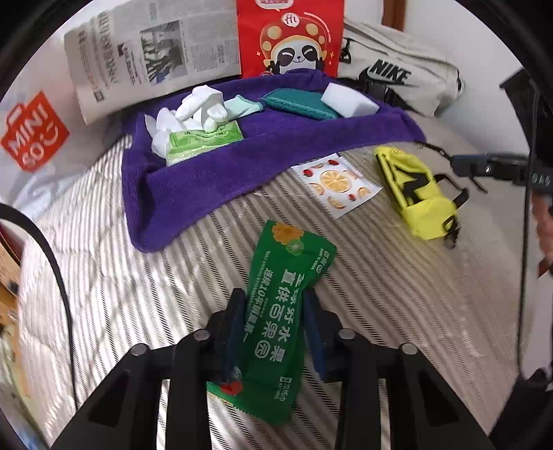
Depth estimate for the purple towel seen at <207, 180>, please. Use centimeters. 15.1cm, roughly.
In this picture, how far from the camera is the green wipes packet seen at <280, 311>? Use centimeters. It's roughly 11.6cm from the lens.
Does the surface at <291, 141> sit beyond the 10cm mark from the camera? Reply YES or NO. YES
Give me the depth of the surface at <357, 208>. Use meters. 0.168m, roughly.
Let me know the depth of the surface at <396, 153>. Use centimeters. The surface at <396, 153> sits about 18.9cm away.
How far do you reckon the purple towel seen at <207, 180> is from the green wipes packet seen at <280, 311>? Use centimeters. About 10.7cm, straight-line.
